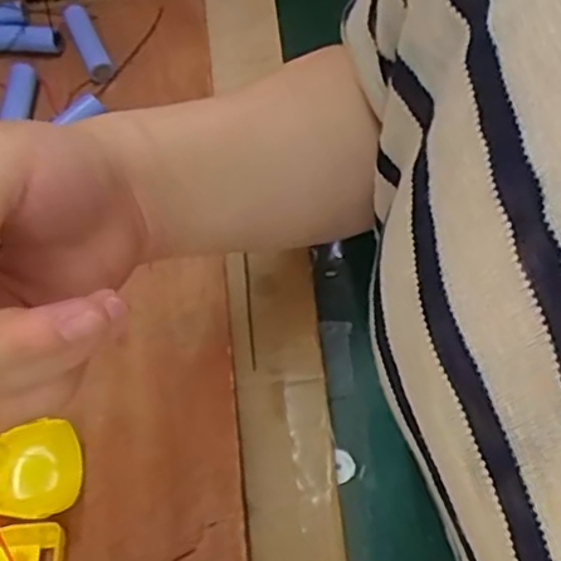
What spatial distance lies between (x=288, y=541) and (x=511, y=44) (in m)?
0.29

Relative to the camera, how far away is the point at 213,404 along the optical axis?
16.95 inches

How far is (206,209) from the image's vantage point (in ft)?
1.08

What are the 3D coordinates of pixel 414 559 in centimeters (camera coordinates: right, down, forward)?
(7.6, 15.7, 39.8)

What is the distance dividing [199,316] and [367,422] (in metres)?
0.12

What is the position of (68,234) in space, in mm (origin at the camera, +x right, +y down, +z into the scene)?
(-72, -15, 258)

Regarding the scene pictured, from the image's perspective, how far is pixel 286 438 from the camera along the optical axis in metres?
0.43

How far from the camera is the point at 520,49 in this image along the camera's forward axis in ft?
0.72

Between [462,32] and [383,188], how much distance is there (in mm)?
105

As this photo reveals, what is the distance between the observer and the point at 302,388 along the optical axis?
43.6 centimetres

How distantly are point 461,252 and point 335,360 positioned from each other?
218mm

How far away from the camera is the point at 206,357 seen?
44.1 cm

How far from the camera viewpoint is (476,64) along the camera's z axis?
0.791 feet

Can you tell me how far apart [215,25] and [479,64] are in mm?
368

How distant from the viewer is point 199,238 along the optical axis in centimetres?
33.2

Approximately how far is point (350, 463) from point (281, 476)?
4.1 cm

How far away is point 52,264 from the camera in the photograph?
0.860 feet

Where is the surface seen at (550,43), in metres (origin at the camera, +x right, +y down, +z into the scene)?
(0.080, -0.069, 0.208)
